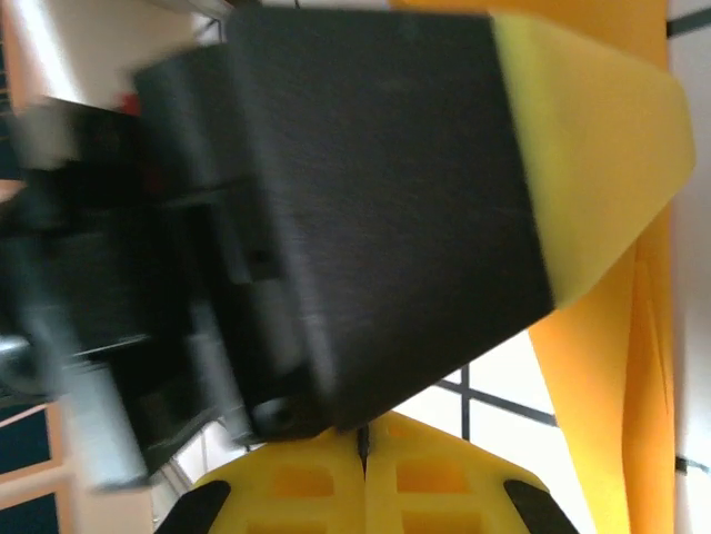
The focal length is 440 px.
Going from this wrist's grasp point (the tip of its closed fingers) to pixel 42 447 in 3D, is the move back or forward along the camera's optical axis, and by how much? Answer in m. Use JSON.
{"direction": "forward", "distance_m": 0.447}

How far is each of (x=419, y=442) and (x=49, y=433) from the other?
63.6 cm

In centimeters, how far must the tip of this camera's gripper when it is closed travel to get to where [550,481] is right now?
7.4

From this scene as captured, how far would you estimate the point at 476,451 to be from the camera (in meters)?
0.071

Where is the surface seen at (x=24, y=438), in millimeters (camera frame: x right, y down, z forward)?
(-401, 203, 528)

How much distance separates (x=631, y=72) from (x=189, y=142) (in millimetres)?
62

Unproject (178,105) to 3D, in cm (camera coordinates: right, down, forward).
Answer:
(-2.5, -2.4, 6.3)

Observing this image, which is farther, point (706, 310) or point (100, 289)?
point (706, 310)

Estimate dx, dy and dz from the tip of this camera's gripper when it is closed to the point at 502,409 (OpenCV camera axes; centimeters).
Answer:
(4.6, 1.0, 4.9)

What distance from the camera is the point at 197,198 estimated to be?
2.61 inches

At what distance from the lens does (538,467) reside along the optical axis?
134 millimetres

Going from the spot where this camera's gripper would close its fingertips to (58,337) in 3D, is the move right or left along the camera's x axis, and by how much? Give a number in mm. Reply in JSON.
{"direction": "left", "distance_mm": 44}

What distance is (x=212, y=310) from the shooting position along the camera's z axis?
2.66 inches

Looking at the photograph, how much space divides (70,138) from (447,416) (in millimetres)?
143

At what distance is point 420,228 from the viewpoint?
5.4 cm

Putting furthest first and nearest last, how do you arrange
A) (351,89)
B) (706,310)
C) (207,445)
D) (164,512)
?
(164,512) > (207,445) > (706,310) > (351,89)

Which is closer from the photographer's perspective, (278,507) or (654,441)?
(278,507)

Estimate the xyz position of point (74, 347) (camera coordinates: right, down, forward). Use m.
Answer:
(-0.040, 0.011, 0.061)

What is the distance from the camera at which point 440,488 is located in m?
0.073

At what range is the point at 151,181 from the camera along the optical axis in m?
0.073

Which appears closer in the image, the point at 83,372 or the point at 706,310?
the point at 83,372

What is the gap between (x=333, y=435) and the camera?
0.077 meters

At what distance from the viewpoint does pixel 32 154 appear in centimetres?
6.2

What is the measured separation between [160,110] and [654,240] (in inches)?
4.24

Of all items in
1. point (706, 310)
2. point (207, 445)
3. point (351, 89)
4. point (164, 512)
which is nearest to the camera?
point (351, 89)

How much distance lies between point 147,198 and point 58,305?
0.84 inches

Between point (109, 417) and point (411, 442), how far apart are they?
47 mm
